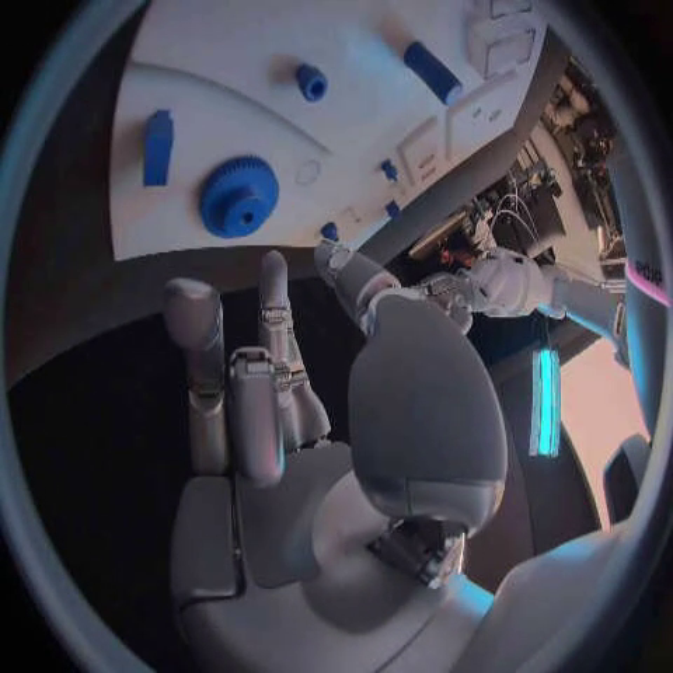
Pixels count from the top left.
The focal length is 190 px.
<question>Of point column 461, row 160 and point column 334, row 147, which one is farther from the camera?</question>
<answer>point column 461, row 160</answer>
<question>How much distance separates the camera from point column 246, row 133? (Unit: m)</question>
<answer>0.078</answer>
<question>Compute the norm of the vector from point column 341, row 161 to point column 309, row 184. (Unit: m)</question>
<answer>0.034</answer>
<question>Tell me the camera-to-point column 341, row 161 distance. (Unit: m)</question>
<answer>0.144</answer>
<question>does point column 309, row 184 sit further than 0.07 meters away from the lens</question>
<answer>yes</answer>
